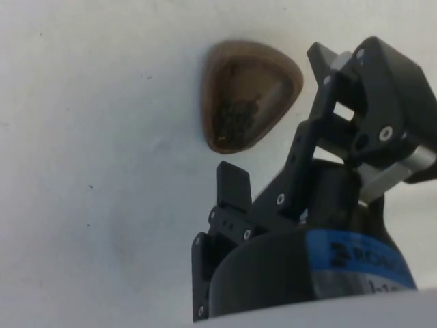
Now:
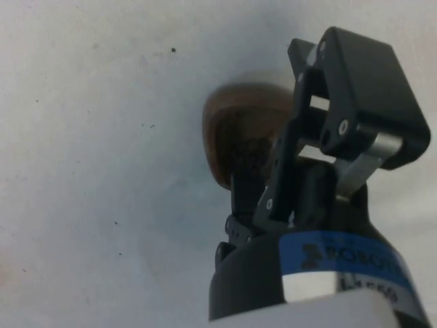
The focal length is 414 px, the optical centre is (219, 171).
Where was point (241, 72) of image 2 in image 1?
[241, 29]
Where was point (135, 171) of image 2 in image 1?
[123, 126]
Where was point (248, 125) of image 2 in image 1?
[240, 85]
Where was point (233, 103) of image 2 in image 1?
[235, 52]
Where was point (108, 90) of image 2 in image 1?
[114, 32]
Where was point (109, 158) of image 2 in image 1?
[99, 109]
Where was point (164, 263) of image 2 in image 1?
[131, 239]
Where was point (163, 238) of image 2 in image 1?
[136, 209]
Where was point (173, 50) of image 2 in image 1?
out of view
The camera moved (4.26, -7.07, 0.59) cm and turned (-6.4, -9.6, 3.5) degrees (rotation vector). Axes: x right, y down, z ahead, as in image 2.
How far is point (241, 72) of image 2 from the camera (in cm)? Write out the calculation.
Match in image 1: (241, 29)
Lens distortion: small
Without the rotation = (241, 29) rotated by (6.4, 9.6, -3.5) degrees = (304, -32)
Parallax in y = -32 - 72 = -104 px
Pixels from centre = -32 - 171 = -203 px
Depth = (focal length * move down - pixels from centre * move ahead) / parallax = (414 * (-7.07) - (-203) * 0.59) / (-104) = (-2926.98 - (-119.77)) / (-104) = -2807.21 / (-104) = 27.0 cm
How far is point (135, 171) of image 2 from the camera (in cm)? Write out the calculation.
Match in image 1: (123, 126)
Lens distortion: small
Without the rotation = (123, 126) rotated by (6.4, 9.6, -3.5) degrees = (189, 84)
Parallax in y = 84 - 171 = -87 px
Pixels from centre = 84 - 171 = -87 px
Depth = (focal length * move down - pixels from centre * move ahead) / parallax = (414 * (-7.07) - (-87) * 0.59) / (-87) = (-2926.98 - (-51.33)) / (-87) = -2875.65 / (-87) = 33.1 cm
